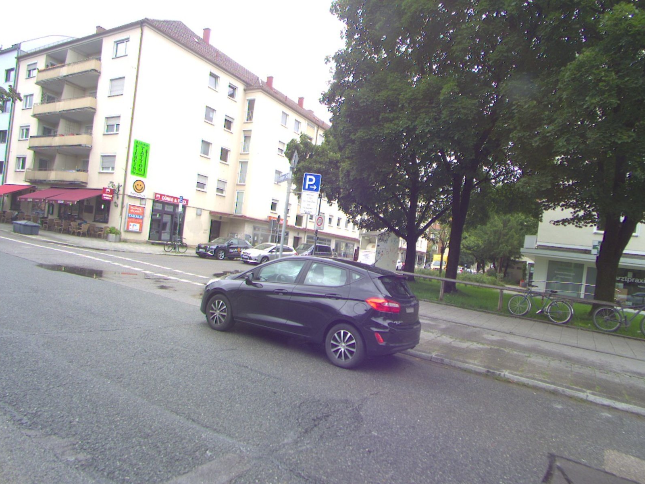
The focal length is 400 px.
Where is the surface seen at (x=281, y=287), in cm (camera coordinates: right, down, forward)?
(-63, 69, 620)

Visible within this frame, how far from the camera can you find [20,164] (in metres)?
37.9

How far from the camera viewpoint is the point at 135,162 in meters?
28.9

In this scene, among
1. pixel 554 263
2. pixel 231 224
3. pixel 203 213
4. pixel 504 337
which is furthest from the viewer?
pixel 231 224

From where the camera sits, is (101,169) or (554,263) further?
(101,169)

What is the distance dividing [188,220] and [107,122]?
8804 mm

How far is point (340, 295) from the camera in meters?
5.72

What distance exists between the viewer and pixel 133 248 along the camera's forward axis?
25517 millimetres

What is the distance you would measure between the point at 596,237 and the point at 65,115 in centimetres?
3981

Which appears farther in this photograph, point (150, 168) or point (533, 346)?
point (150, 168)

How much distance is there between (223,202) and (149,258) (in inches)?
657

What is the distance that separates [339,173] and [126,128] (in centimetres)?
1831

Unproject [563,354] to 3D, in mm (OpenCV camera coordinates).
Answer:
(4825, 2157, 7637)

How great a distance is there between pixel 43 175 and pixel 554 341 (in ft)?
127

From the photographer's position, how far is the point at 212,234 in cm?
3644

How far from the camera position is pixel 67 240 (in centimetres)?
2497

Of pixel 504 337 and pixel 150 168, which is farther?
pixel 150 168

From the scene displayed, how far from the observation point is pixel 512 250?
123ft

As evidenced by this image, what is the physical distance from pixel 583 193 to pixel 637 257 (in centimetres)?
1713

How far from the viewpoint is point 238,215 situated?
120ft

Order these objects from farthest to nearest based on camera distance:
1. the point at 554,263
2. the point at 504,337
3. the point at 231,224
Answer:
the point at 231,224, the point at 554,263, the point at 504,337

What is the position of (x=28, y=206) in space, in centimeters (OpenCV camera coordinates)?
(-2572, -293, 3645)

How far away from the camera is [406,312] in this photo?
5.72 metres
